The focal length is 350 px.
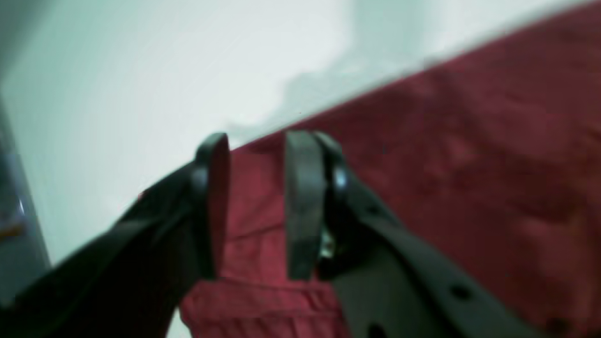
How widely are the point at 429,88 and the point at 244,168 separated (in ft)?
0.429

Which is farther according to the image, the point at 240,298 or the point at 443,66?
the point at 240,298

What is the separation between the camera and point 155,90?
28.9cm

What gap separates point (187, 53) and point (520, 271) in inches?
10.06

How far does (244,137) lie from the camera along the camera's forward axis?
9.73 inches

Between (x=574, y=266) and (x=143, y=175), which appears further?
(x=143, y=175)

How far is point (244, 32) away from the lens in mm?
239

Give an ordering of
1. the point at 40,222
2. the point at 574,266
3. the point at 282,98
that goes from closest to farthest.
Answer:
the point at 574,266 → the point at 282,98 → the point at 40,222

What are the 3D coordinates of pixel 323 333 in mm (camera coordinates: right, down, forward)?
(15, 111, 232)

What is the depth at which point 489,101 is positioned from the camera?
0.574ft

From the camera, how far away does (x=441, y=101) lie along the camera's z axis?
0.184 metres

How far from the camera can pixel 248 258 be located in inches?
10.11

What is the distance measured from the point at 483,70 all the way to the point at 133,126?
0.278 m

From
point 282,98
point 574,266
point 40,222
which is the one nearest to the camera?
point 574,266

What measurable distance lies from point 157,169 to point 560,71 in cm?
27.9

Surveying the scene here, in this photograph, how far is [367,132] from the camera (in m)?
0.205

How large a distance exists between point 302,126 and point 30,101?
0.393 metres

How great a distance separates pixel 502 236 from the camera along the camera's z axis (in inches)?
6.91

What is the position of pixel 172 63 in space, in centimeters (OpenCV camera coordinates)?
(-10.4, -8.5, 27.6)

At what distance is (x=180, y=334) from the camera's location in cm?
30.6

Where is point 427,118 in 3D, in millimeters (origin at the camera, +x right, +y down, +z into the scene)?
(66, -26, 189)

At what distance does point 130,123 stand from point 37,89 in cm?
18.9

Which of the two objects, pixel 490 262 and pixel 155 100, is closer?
pixel 490 262
